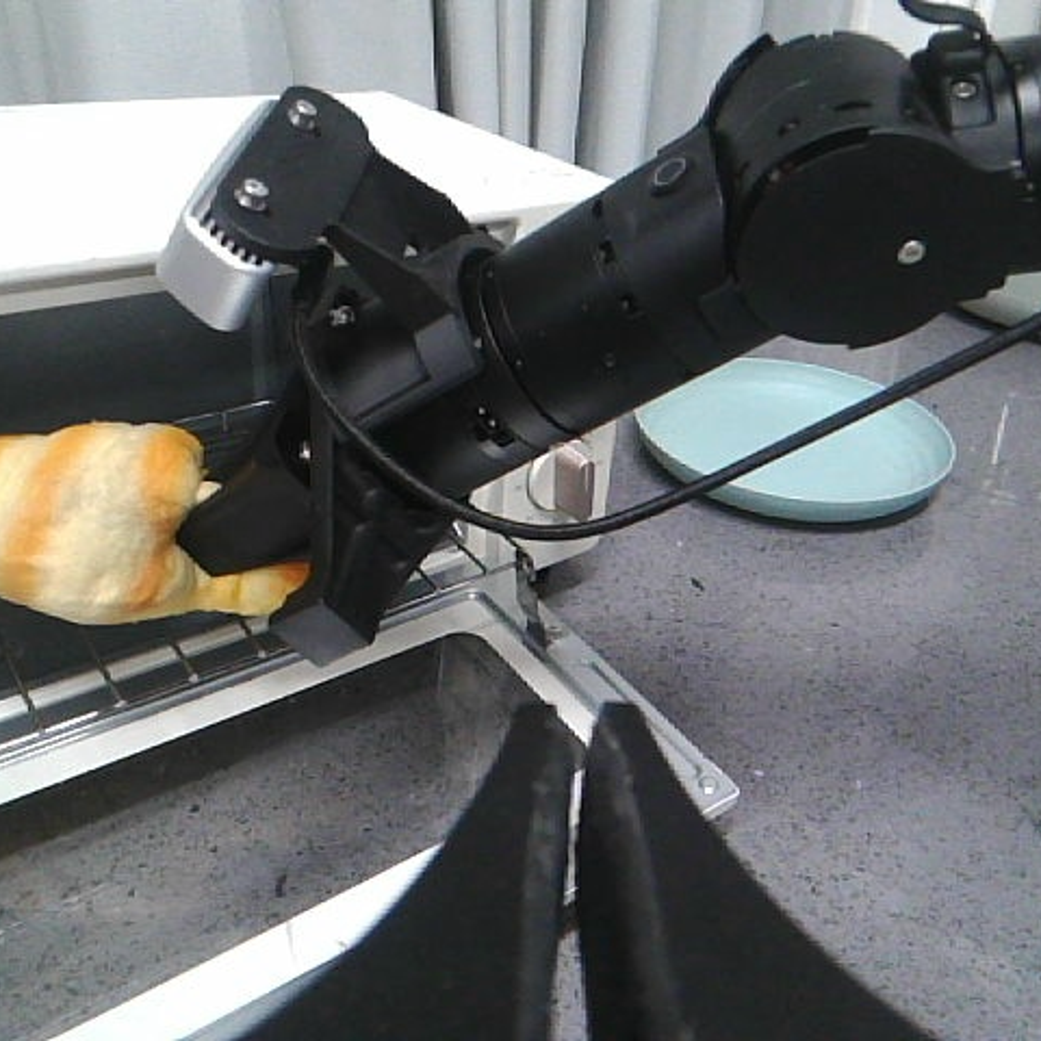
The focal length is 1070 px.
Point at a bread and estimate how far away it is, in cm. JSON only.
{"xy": [57, 521], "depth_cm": 32.4}
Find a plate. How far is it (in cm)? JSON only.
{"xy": [877, 467], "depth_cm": 65.6}
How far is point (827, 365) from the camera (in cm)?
79.6
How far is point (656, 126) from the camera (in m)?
0.84
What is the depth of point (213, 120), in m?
0.47
